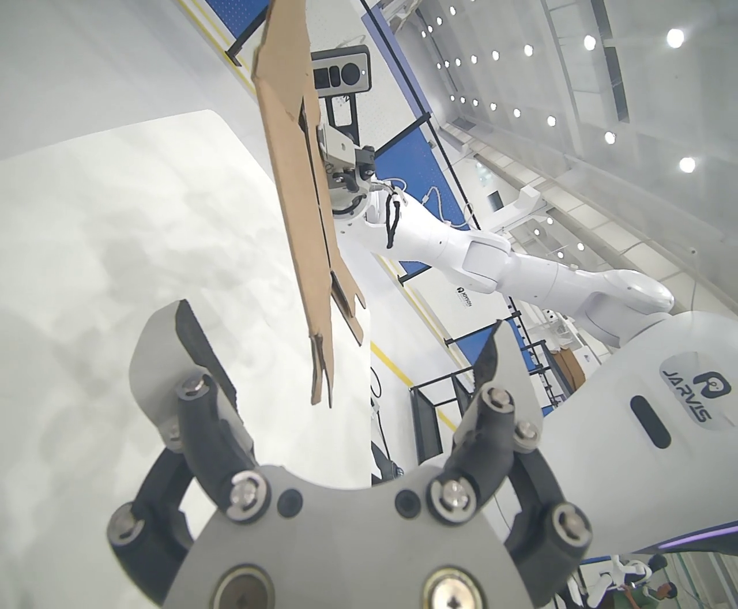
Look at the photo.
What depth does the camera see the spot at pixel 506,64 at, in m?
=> 4.41 metres
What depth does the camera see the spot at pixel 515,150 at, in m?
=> 5.34 metres
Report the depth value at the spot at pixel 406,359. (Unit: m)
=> 2.59 metres
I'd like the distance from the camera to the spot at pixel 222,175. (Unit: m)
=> 0.46 metres
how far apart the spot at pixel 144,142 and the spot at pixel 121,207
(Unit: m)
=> 0.13 metres
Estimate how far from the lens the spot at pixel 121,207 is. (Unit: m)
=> 0.28 metres
